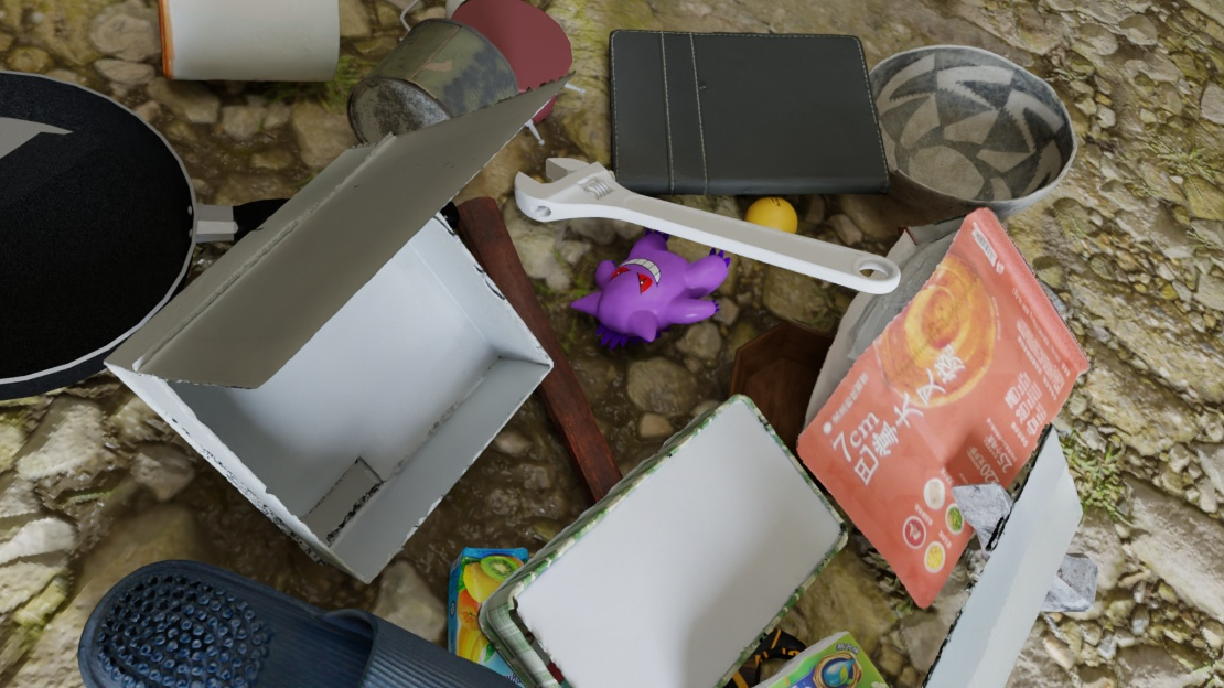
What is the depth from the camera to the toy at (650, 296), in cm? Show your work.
Edge pixels: (602, 345), (728, 257)
Physical span across the view ≈ 10.4 cm
Span in the image = √((728 − 602)² + (345 − 257)²) = 154 px
Focal length ≈ 1010 px
Depth = focal length × physical span ÷ span in the image = 1010 × 10.4 ÷ 154 = 68.2 cm
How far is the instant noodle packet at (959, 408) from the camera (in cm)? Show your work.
Edge pixels: (984, 210), (921, 605)
Physical span across the view ≈ 26.9 cm
Span in the image = √((984 − 921)² + (605 − 210)²) = 400 px
Depth = focal length × physical span ÷ span in the image = 1010 × 26.9 ÷ 400 = 67.9 cm
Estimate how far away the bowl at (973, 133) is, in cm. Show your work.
Edge pixels: (881, 133), (1075, 133)
Physical span across the view ≈ 16.2 cm
Span in the image = 1075 − 881 = 194 px
Depth = focal length × physical span ÷ span in the image = 1010 × 16.2 ÷ 194 = 84.3 cm
